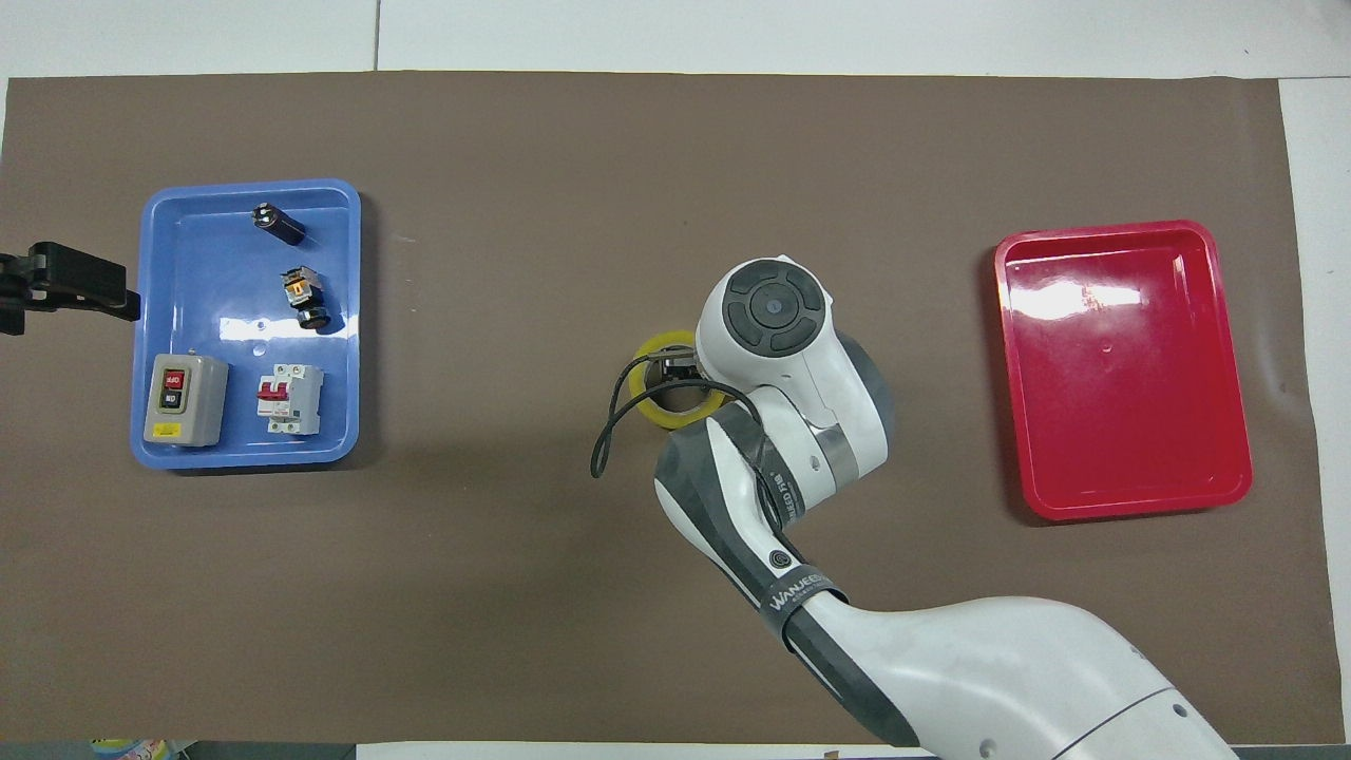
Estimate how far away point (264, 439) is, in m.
0.837
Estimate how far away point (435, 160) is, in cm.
88.6
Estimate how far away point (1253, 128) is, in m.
0.887
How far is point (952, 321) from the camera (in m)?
0.865
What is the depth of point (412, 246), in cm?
87.7
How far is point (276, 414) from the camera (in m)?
0.787
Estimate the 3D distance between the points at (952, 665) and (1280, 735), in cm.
73.4
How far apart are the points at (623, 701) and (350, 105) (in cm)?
78.5
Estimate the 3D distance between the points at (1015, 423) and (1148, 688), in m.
0.512
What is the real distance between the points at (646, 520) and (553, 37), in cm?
61.1
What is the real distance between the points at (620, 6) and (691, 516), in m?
0.710
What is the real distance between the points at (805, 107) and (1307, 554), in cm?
78.6
